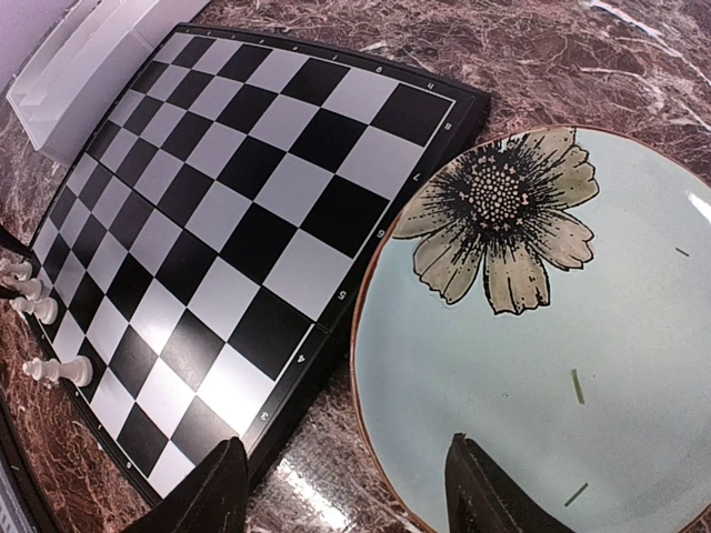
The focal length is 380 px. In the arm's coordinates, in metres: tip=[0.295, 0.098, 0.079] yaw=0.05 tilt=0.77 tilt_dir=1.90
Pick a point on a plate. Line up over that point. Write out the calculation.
Plate: pixel (531, 319)
Spot straight below the gripper: (378, 434)
Error right in the image ~ 0.064 m
Error up in the image ~ 0.044 m
Image right, in the arm's axes = (cos(yaw), sin(yaw)) = (cos(0.05), sin(0.05)) = (0.999, 0.050)
Image up, in the arm's axes = (-sin(yaw), cos(yaw)) = (-0.050, 0.999)
Move = error right * image right + error up * image up = 0.064 * (0.999, 0.050) + 0.044 * (-0.050, 0.999) = (0.062, 0.047) m
Target = tip + move = (0.295, 0.098) + (0.062, 0.047) = (0.357, 0.145) m
Length of the move = sqrt(0.062**2 + 0.047**2) = 0.078 m
Already lined up (within 0.02 m)? 0.078 >= 0.02, so no
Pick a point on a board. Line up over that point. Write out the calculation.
Board: pixel (216, 222)
Spot straight below the gripper: (378, 434)
Error right in the image ~ -0.086 m
Error up in the image ~ 0.100 m
Image right, in the arm's axes = (cos(yaw), sin(yaw)) = (cos(0.05), sin(0.05)) = (0.999, 0.050)
Image up, in the arm's axes = (-sin(yaw), cos(yaw)) = (-0.050, 0.999)
Move = error right * image right + error up * image up = -0.086 * (0.999, 0.050) + 0.100 * (-0.050, 0.999) = (-0.091, 0.096) m
Target = tip + move = (0.295, 0.098) + (-0.091, 0.096) = (0.204, 0.194) m
Length of the move = sqrt((-0.091)**2 + 0.096**2) = 0.132 m
Already lined up (within 0.02 m)? 0.132 >= 0.02, so no
